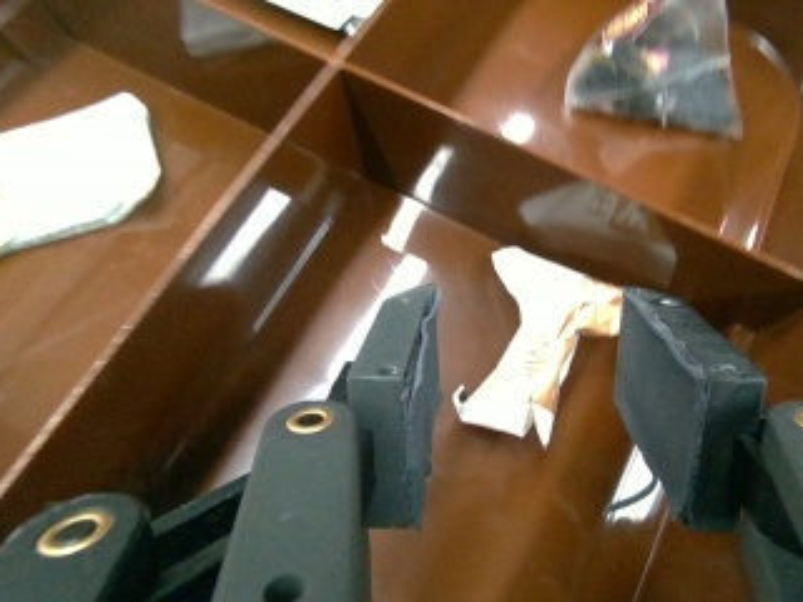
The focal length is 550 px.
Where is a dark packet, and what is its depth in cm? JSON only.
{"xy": [658, 66], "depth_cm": 17.1}
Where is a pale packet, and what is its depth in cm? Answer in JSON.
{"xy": [58, 176], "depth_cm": 15.8}
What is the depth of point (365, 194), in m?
0.170
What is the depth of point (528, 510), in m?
0.143
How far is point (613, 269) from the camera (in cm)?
15.1
